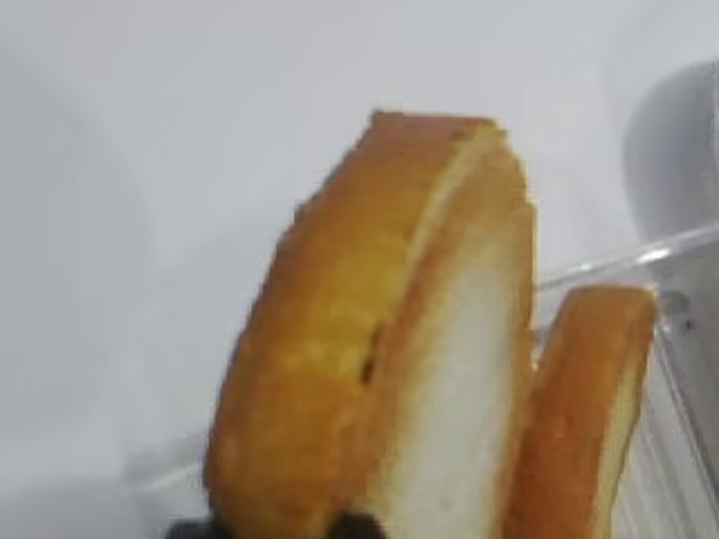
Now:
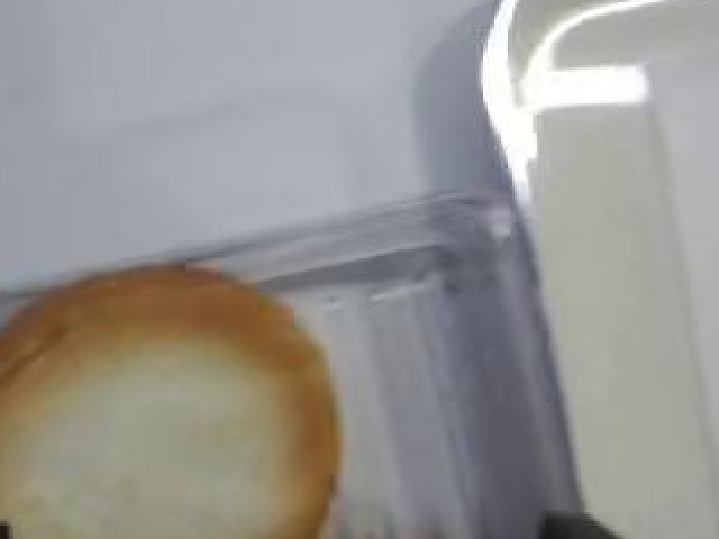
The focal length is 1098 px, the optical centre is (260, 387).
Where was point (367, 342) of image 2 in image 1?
hidden
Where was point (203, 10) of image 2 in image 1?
[439, 101]
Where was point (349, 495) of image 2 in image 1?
[616, 531]
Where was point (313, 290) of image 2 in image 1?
hidden
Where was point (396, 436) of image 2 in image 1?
[654, 473]
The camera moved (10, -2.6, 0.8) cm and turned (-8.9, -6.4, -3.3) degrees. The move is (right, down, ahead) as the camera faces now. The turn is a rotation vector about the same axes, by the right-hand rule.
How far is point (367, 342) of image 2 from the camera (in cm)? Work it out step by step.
Match in image 1: hidden, so can't triangulate
Depth by eye ≈ 26.6 cm
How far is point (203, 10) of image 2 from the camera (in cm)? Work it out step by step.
Match in image 1: (439, 101)
Lens distortion: small
Corrected for the turn = (439, 101) rotated by (8.9, 6.4, 3.3) degrees = (605, -85)
Parallax in x = 605 - 203 = 402 px
Pixels from centre = 605 - 260 = 345 px
Depth = (focal length × move right - pixels from centre × move ahead) / parallax = (1098 × 10 - 345 × 0.8) / 402 = (10980 - 276) / 402 = 10704 / 402 = 26.6 cm
